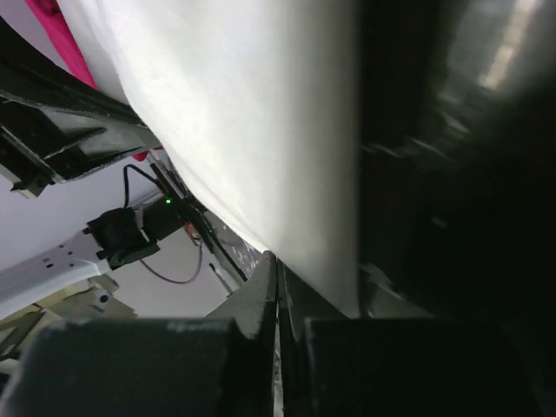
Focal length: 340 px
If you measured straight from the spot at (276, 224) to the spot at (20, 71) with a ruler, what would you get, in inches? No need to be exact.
The distance is about 8 in.
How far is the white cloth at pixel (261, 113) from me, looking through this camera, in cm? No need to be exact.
About 9 cm.
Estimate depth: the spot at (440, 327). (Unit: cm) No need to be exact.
Roughly 3 cm from the viewpoint.
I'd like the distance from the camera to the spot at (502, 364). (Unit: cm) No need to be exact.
About 3 cm from the camera.
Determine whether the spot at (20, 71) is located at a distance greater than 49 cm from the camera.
No
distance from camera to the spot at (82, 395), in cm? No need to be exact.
Maybe 3 cm.
